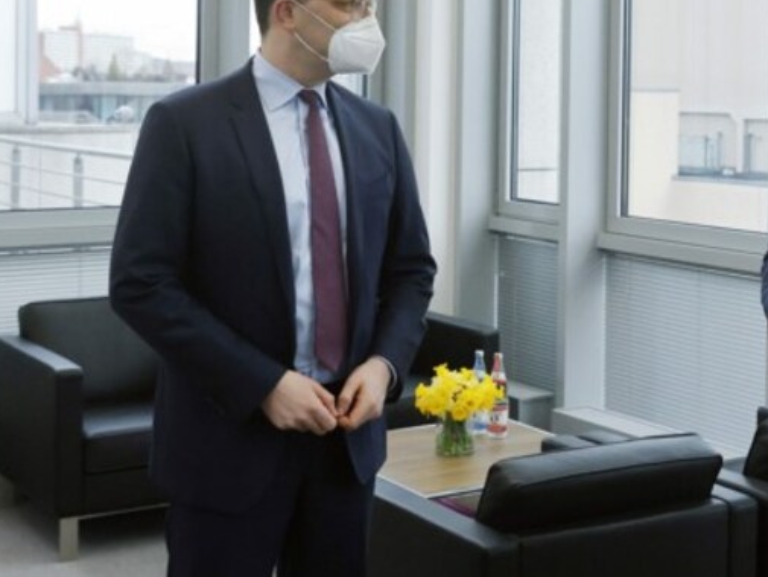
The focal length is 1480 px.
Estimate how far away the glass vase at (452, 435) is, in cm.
481.2
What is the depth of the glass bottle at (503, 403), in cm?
515.2
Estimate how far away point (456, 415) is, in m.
4.715
